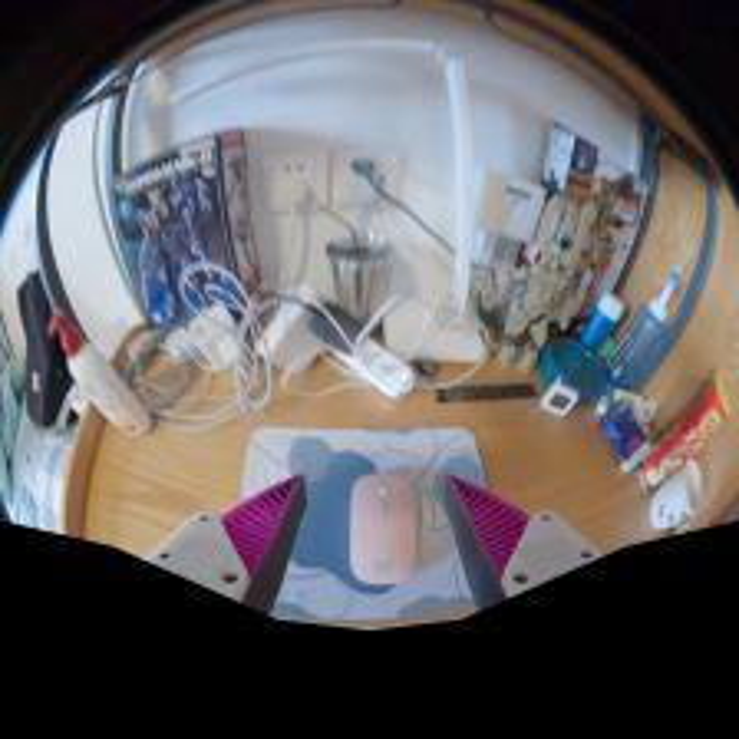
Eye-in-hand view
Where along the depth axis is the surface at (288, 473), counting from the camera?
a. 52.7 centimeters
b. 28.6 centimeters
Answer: b
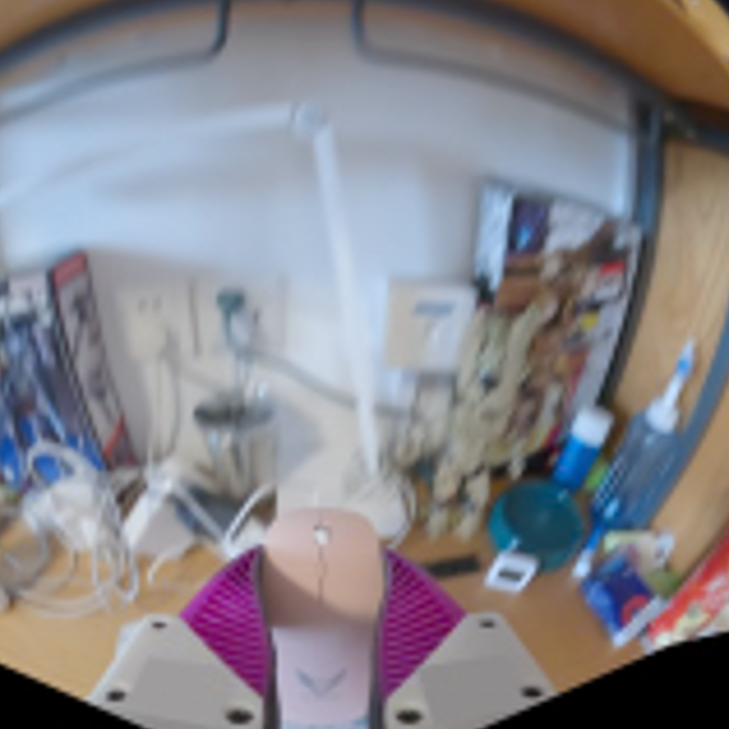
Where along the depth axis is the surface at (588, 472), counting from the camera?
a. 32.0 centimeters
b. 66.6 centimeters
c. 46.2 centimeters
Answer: c
